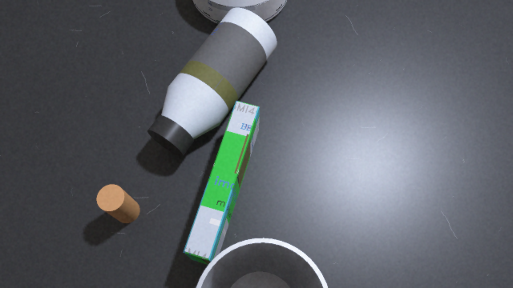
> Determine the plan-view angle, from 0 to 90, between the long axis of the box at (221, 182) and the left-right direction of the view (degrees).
74
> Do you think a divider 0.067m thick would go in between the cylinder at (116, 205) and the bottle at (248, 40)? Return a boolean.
False
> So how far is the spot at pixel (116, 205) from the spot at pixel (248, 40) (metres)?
0.143
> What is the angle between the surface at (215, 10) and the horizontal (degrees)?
90
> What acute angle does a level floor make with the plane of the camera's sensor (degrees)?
21
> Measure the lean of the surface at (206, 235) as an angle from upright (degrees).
90
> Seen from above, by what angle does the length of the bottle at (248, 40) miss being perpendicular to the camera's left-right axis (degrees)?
32
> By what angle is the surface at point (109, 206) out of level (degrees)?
1
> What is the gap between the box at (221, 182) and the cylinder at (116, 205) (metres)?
0.046
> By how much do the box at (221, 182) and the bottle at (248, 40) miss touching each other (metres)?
0.006
